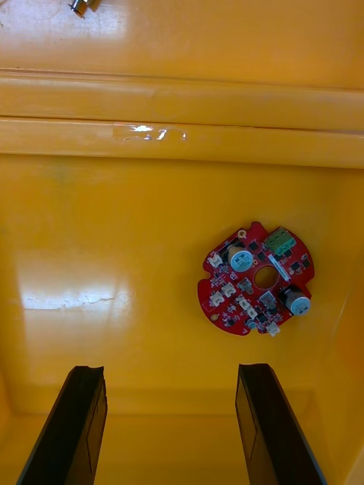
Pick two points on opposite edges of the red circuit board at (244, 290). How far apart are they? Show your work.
Actual span ~ 9.1 cm
Endpoints: (212, 322), (298, 238)
Span in the image = sqrt((298 - 212)**2 + (322 - 238)**2) = 120 px
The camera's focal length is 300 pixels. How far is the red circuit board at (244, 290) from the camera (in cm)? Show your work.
Distance from the camera = focal length * actual span / span in the image = 300 * 9.1 / 120 = 22.8 cm
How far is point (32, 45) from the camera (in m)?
0.166
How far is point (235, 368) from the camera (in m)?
0.276
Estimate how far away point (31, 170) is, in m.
0.196
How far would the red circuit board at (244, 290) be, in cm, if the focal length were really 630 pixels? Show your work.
Distance from the camera = focal length * actual span / span in the image = 630 * 9.1 / 120 = 47.8 cm
